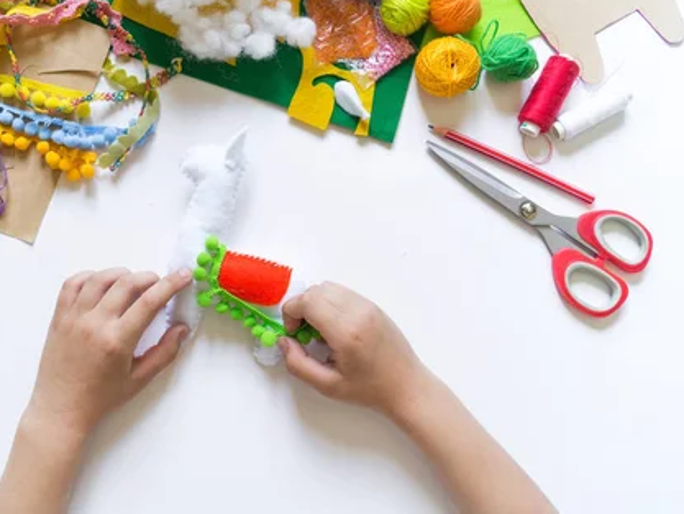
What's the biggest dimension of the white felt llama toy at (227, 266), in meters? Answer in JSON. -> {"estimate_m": 0.171}
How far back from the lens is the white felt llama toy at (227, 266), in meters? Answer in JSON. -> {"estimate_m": 0.714}
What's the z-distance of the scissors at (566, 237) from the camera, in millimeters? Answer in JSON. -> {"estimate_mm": 750}
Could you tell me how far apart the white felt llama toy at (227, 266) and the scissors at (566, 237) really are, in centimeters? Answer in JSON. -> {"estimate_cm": 26.2}
